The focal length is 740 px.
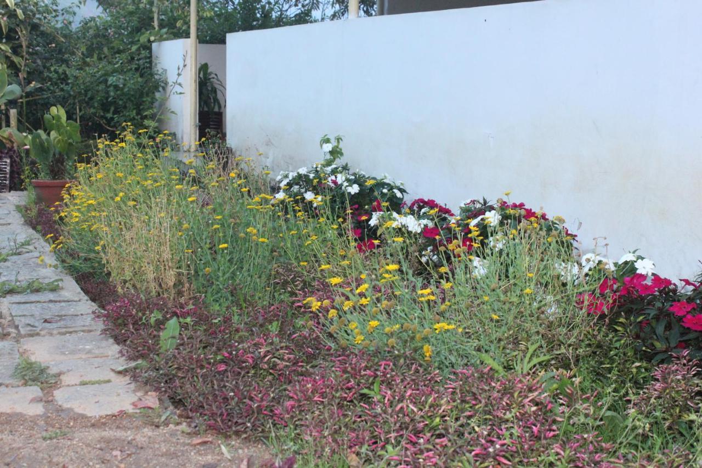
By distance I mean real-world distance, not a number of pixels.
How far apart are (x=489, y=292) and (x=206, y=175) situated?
3.78 m

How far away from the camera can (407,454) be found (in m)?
2.40

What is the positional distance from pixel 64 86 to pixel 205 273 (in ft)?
24.3

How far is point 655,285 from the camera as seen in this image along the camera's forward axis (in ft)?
11.1

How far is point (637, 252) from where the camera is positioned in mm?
4137

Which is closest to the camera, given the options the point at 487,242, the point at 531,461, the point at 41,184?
the point at 531,461

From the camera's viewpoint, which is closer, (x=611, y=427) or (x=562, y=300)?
(x=611, y=427)

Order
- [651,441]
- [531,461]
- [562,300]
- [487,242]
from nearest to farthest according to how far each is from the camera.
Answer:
[531,461], [651,441], [562,300], [487,242]

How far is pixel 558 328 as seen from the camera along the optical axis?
332 cm

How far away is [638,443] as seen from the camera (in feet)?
8.98

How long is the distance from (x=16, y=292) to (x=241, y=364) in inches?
90.0

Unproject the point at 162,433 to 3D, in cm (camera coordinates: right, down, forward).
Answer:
(-73, 78, 286)

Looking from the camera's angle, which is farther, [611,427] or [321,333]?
[321,333]

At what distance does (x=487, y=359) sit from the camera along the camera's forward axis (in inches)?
113

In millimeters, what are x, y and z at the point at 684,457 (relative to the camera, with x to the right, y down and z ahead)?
(1094, 732, 2410)

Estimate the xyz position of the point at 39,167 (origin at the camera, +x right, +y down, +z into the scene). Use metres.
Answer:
(-3.76, -0.80, 8.88)

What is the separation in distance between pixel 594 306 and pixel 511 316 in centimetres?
43

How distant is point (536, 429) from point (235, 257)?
2563 millimetres

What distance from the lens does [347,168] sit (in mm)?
6289

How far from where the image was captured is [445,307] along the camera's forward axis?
10.5ft

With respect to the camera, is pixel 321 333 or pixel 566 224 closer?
pixel 321 333

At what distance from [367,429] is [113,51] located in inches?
396

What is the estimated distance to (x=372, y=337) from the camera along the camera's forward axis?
3266mm
